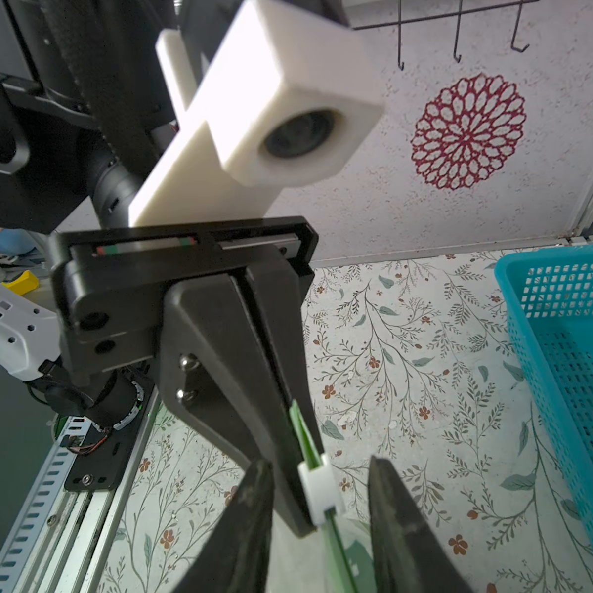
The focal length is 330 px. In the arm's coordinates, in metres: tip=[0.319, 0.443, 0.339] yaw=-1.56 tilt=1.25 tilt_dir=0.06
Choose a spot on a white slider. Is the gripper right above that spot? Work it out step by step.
White slider: pixel (320, 488)
Spot straight below the gripper: (323, 480)
Offset right in the picture ≈ -0.001 m
Offset up in the picture ≈ -0.002 m
Picture right, in the arm's axes = (cos(yaw), sin(yaw)) = (cos(-1.56), sin(-1.56)) = (0.011, -1.000)
Picture up, in the arm's axes = (-sin(yaw), cos(yaw)) = (1.000, 0.011)
Move = offset right × picture right + offset up × picture up = -0.001 × (0.011, -1.000) + (-0.002) × (1.000, 0.011) = (-0.002, 0.001) m
Target = tip + move = (0.319, 0.443) + (-0.002, 0.001) = (0.317, 0.444) m
Distance to move = √((-0.002)² + 0.001²) = 0.002 m
Lined up (within 0.02 m)? 0.002 < 0.02, so yes
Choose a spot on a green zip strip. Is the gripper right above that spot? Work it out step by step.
Green zip strip: pixel (302, 432)
Spot straight below the gripper: (323, 480)
Offset right in the picture ≈ -0.006 m
Offset up in the picture ≈ 0.012 m
Picture right, in the arm's axes = (cos(yaw), sin(yaw)) = (cos(-1.56), sin(-1.56)) = (0.011, -1.000)
Picture up, in the arm's axes = (-sin(yaw), cos(yaw)) = (1.000, 0.011)
Move = offset right × picture right + offset up × picture up = -0.006 × (0.011, -1.000) + 0.012 × (1.000, 0.011) = (0.012, 0.006) m
Target = tip + move = (0.319, 0.443) + (0.012, 0.006) = (0.331, 0.449) m
Distance to move = √(0.012² + 0.006²) = 0.013 m
Lined up (within 0.02 m)? 0.013 < 0.02, so yes
